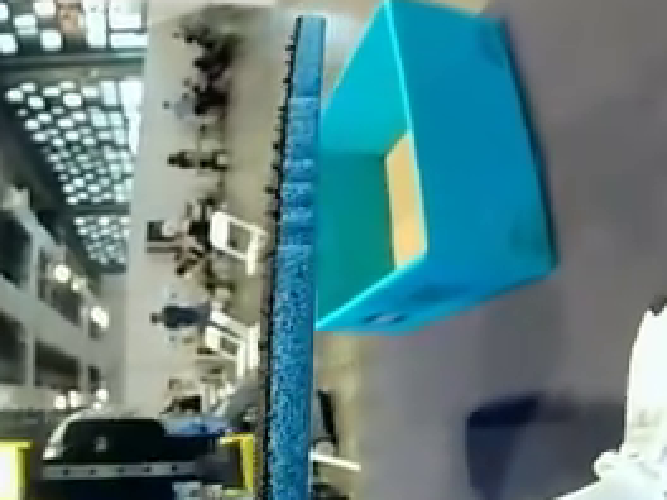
Work out which of the point at (x=660, y=397) and the point at (x=72, y=49) is closer to the camera.
=> point at (x=660, y=397)
Give me the depth of the point at (x=605, y=311). I need it in centimeters. Just the number.
=> 40
Distance, the point at (x=157, y=304) to the point at (x=605, y=311), in centimeters? Just the number.
=> 647
Say how far the point at (x=180, y=238) is from the point at (x=653, y=488). I need it in centimeters. Just the number.
=> 661
